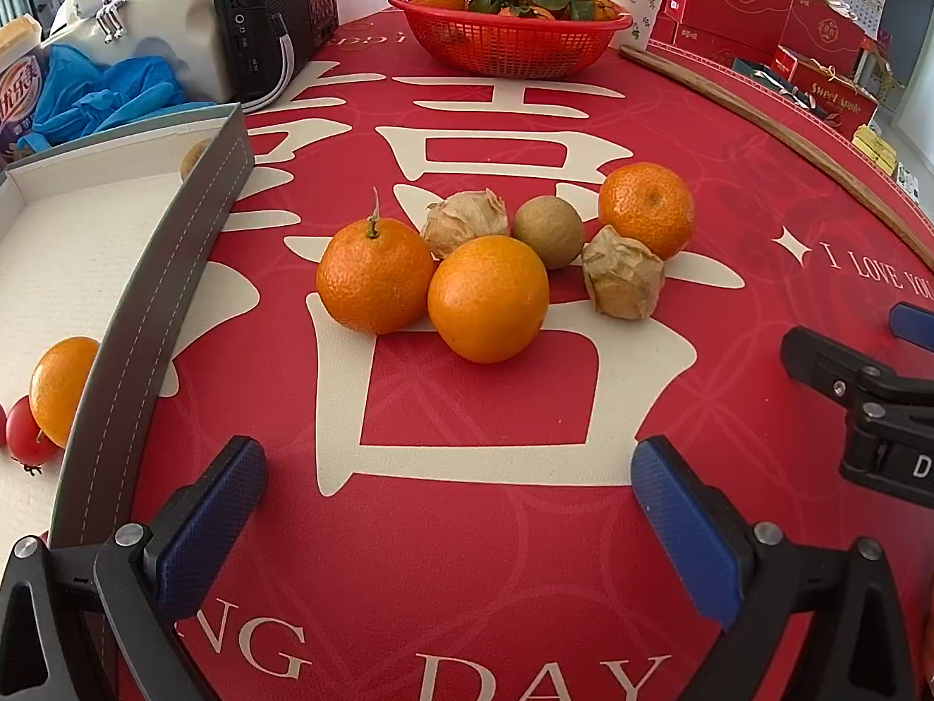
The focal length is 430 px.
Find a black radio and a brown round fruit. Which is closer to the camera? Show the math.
Black radio: at (275, 13), depth ≈ 20.0 cm
Brown round fruit: at (546, 223), depth ≈ 13.4 cm
Compare the depths: 13.4 < 20.0
Closer: brown round fruit
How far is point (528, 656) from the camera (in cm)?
8.2
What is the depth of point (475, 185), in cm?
18.1
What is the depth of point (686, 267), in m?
0.15
